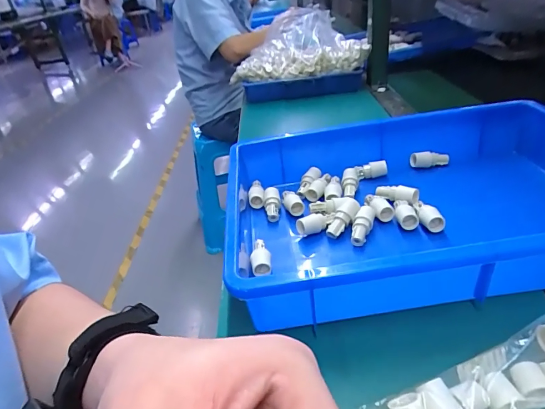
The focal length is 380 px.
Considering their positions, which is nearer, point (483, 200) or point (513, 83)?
point (483, 200)

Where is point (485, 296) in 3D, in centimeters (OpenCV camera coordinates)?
(19.1, 8.2, 33.7)

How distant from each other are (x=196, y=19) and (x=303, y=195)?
1.14 m

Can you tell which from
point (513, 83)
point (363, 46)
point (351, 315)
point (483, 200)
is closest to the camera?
point (351, 315)

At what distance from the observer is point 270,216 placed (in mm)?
480

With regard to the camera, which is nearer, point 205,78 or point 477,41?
point 477,41

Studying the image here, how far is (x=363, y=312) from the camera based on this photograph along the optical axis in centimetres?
33.9

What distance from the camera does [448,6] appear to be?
3.944 ft

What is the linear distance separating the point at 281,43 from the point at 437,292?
866 millimetres

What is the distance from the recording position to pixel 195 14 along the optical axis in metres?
1.36

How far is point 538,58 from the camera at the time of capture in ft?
3.28

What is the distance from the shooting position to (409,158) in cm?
55.5

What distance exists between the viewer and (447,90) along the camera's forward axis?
3.585 ft

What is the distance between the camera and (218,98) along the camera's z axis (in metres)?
1.32

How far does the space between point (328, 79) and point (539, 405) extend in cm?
80.7

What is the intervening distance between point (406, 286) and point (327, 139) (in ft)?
0.96

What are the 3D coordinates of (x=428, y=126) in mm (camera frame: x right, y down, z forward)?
(221, -110, 532)

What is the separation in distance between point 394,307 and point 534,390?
0.11 meters

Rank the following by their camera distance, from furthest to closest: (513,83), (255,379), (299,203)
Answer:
(513,83) → (299,203) → (255,379)

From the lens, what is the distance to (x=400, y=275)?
297 mm

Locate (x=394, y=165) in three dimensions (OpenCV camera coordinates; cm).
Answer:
(18.6, -6.0, 57.4)

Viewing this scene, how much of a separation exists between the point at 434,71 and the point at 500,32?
18.2cm
